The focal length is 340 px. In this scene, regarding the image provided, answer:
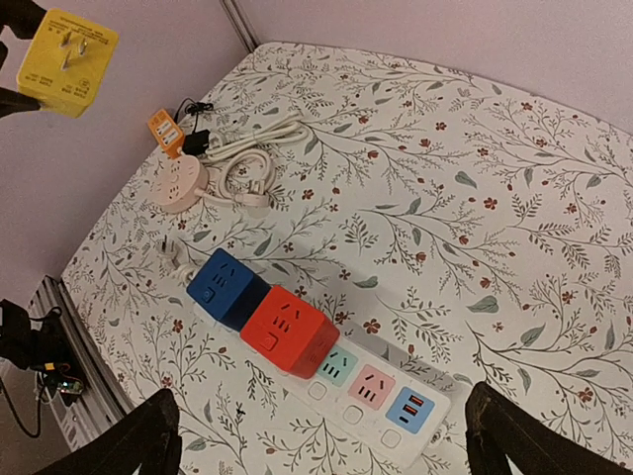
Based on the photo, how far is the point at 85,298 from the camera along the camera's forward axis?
498 millimetres

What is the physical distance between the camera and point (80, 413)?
0.389 meters

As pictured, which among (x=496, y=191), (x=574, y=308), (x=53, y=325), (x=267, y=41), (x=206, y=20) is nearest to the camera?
(x=574, y=308)

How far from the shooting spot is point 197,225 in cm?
48.7

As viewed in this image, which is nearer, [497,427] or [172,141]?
[497,427]

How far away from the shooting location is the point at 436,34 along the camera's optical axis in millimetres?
453

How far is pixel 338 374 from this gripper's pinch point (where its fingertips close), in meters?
0.221

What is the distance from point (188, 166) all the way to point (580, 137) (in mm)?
602

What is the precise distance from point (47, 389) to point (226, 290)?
0.477 meters

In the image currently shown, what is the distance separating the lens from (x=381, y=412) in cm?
27.1

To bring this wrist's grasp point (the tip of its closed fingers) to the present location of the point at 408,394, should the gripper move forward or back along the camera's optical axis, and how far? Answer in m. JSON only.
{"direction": "forward", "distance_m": 0.179}

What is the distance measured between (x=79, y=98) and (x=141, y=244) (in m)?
0.374

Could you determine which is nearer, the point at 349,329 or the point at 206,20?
the point at 349,329

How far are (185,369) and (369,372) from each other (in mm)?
235

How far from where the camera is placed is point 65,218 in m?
0.572

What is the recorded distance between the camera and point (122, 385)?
0.394m

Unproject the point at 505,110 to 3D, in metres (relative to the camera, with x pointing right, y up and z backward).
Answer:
(0.276, 0.184, -0.420)

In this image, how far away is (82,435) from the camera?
0.369 metres

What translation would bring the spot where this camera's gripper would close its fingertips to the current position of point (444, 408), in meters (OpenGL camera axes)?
(0.110, -0.098, -0.163)

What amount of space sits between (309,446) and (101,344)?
1.194 ft

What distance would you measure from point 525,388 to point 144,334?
18.71 inches

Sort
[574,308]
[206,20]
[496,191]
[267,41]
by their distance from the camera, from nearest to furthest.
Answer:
[574,308]
[496,191]
[206,20]
[267,41]

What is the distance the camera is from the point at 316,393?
296 mm

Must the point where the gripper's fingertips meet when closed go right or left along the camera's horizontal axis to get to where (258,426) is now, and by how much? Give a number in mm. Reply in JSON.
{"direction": "left", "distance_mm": 66}

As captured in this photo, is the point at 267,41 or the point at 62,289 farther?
the point at 267,41

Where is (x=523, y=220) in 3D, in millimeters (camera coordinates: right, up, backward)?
(238, 18, -341)

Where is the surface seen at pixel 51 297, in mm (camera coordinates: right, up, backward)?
(-545, -126, -535)
